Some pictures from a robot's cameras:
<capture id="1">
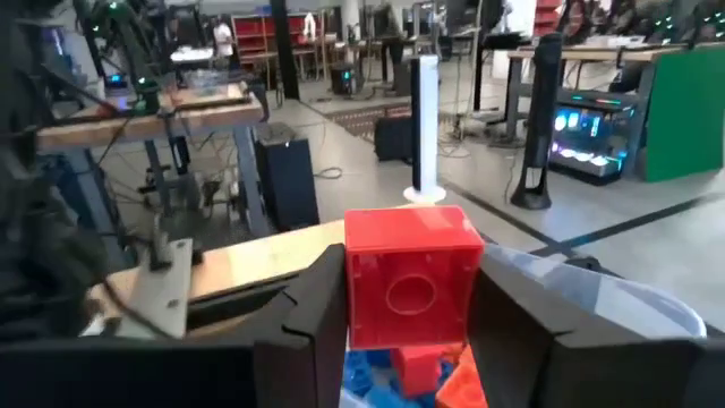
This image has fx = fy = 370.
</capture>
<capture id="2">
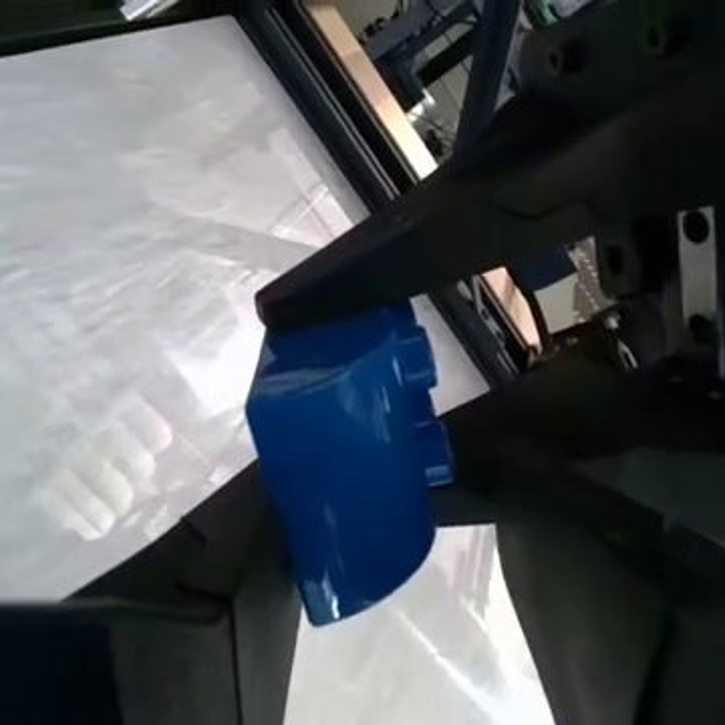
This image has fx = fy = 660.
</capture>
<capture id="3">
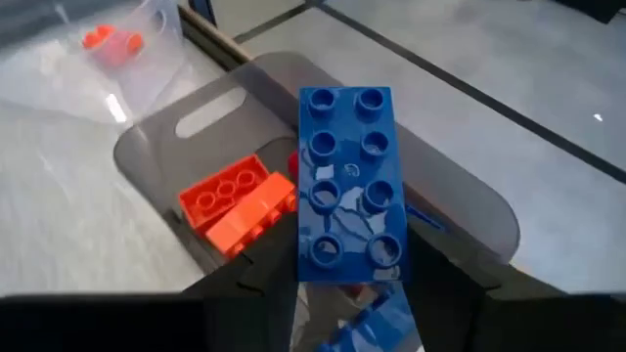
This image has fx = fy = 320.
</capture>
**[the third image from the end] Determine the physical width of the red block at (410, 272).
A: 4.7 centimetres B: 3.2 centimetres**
B

